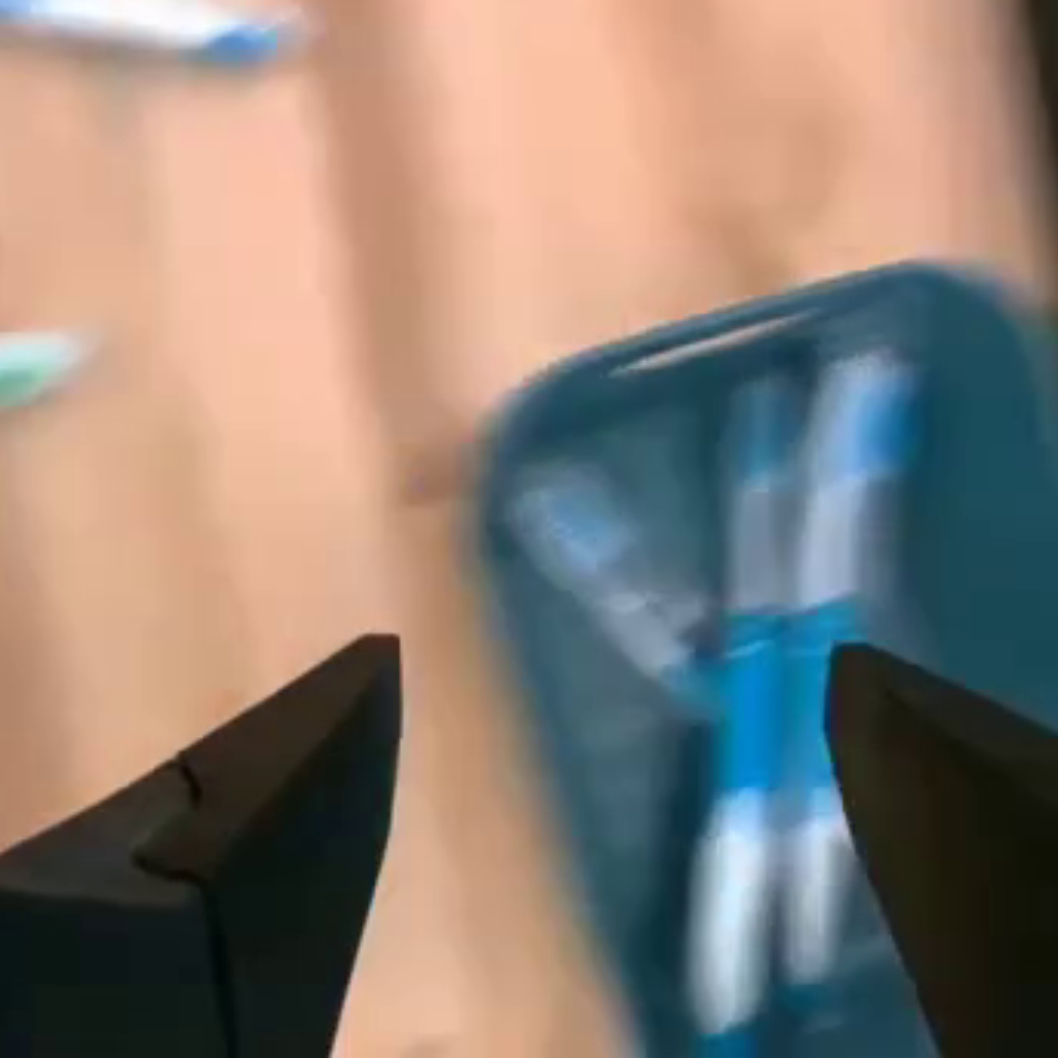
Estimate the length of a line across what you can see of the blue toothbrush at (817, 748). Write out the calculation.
Physical size ≈ 17.5 cm
Edge pixels: (787, 977), (871, 349)
Size in pixels = √((871 - 787)² + (977 - 349)²) = 634 px
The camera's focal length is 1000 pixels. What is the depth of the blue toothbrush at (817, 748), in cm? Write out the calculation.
Distance = focal length × physical size / size in pixels = 1000 × 17.5 / 634 = 27.6 cm
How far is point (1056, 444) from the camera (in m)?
0.256
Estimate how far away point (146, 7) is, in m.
0.270
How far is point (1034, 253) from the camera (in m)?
0.316
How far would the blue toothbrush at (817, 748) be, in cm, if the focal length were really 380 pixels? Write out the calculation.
Distance = focal length × physical size / size in pixels = 380 × 17.5 / 634 = 10.5 cm
